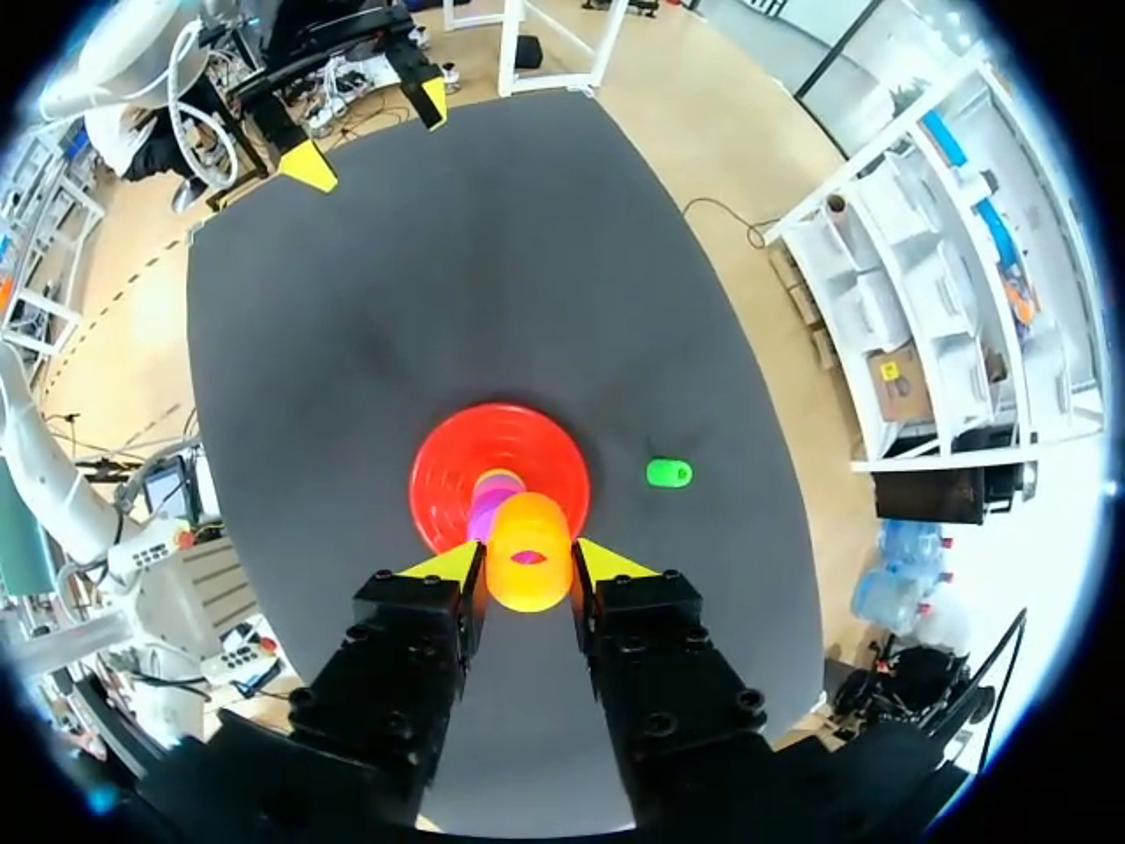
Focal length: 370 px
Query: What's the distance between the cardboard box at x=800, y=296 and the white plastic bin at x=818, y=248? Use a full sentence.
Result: The distance separating the cardboard box at x=800, y=296 and the white plastic bin at x=818, y=248 is roughly 23.0 centimeters.
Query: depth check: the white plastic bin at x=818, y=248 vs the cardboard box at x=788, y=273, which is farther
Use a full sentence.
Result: In terms of distance to the camera, between the white plastic bin at x=818, y=248 and the cardboard box at x=788, y=273 the larger belongs to the cardboard box.
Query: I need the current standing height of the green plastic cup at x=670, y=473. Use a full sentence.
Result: As it sits, the green plastic cup at x=670, y=473 is 5.0 centimeters tall.
